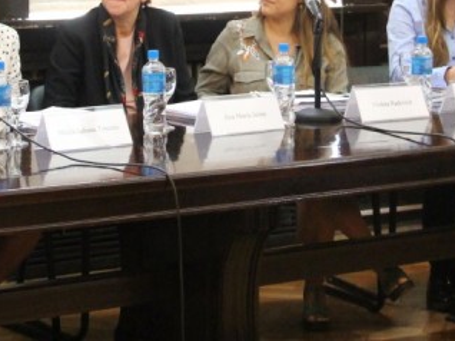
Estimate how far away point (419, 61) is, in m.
3.855
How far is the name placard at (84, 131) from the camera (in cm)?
320.1
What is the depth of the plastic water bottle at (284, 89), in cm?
360.2
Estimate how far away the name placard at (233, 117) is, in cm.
343.9
